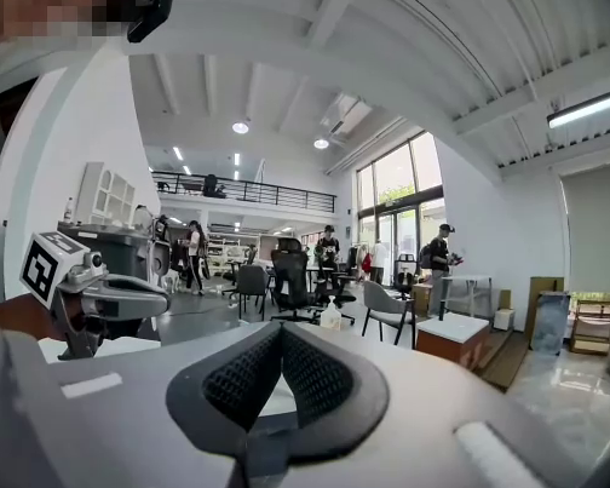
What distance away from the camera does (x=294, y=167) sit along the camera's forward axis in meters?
7.291

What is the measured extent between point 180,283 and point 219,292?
905mm

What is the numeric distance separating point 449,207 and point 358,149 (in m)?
3.576

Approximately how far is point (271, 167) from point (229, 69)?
3902mm

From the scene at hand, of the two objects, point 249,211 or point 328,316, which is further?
point 249,211

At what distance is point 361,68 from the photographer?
42.74 inches

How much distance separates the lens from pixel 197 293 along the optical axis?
11.458 ft

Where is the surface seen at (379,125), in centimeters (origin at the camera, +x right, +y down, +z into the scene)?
(239.5, -360.8, 488.3)

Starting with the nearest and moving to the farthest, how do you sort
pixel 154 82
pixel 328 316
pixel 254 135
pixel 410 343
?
pixel 328 316, pixel 410 343, pixel 154 82, pixel 254 135

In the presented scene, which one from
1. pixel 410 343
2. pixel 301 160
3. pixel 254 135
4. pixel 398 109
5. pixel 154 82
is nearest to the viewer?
pixel 398 109

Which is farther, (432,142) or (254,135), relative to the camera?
(254,135)

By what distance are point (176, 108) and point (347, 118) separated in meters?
6.125

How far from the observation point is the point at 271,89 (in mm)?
4682

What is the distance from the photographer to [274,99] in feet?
16.824

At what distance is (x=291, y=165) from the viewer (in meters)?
7.249

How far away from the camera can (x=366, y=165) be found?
6.530m

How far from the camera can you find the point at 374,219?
6127 mm

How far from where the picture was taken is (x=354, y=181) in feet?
22.452

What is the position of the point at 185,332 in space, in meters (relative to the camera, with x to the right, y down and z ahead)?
(-1.368, 1.072, 1.784)

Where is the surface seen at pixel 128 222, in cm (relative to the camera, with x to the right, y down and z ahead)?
(-283.1, -31.1, 216.1)

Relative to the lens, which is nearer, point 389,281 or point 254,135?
point 389,281

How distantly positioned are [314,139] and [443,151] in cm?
502.5

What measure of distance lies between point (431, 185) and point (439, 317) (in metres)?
4.065
